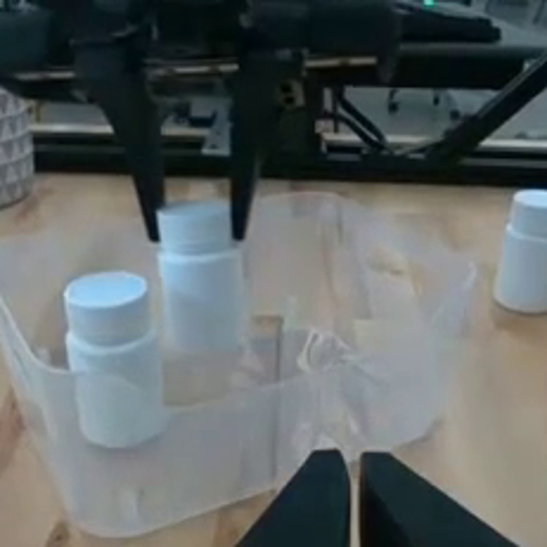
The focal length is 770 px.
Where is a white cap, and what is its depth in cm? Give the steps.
Pixel: (105, 297)
Opposite edges: (67, 312), (147, 304)
Span in the image = √((147 − 67)² + (312 − 304)²) = 80 px
Physical span ≈ 3.3 cm
Depth = focal length × physical span ÷ span in the image = 770 × 3.3 ÷ 80 = 31.8 cm
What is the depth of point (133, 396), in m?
0.29
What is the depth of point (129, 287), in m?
0.33
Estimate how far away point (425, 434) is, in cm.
36.8
